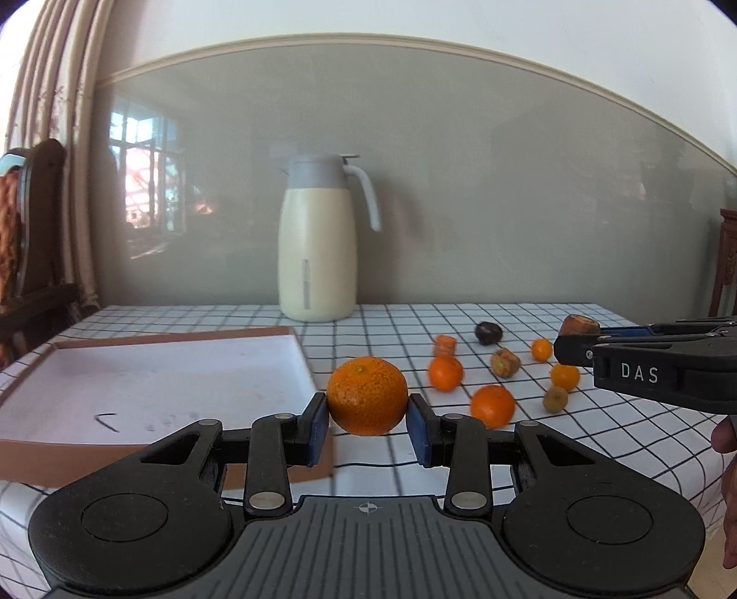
Q: Please tell me whether the point at (467, 358) or the point at (661, 296) is farther from the camera. Tell me briefly.
A: The point at (661, 296), I'd say.
Q: How far away from the viewer does the point at (610, 122) sit? A rough figure will do. Tell me briefly.
A: Estimated at 24 inches.
Q: What's the distance to the point at (182, 228) from the camera position? A rough figure will do. Tell me briefly.
A: The depth is 25 inches.
Q: the depth at the point at (375, 295)? A rough figure will do. Tell me briefly.
A: The point at (375, 295) sits about 28 inches away.
Q: Give me the direct distance from the point at (375, 295) to the point at (130, 287). A rough figure will do. Tell me briefly.
A: My estimate is 22 inches.
Q: Measure how far the point at (182, 228) and the point at (610, 122) are from each other. A rough figure will do. Tell me briefly.
A: I'd say 42 inches.
